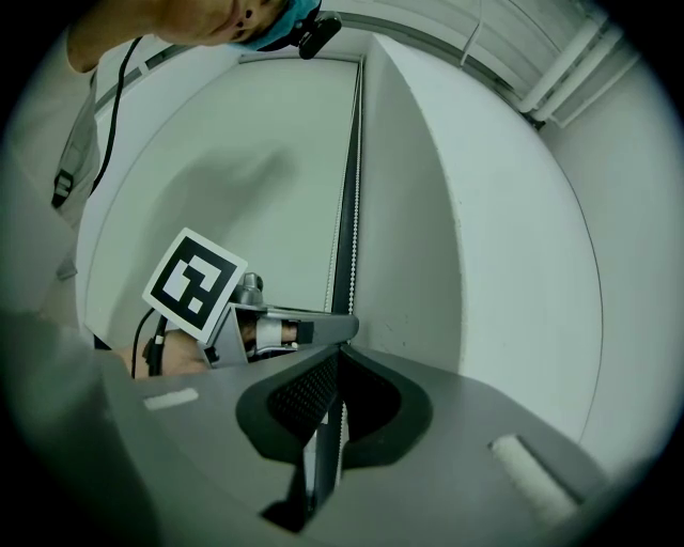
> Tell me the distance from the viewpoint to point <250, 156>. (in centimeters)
28.4 cm
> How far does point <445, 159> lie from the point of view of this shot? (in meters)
0.086 m
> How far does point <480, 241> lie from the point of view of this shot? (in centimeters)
6.5 cm
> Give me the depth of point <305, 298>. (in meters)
0.236 m
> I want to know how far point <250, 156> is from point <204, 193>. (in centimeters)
12.8 cm
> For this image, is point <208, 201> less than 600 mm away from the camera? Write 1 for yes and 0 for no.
1
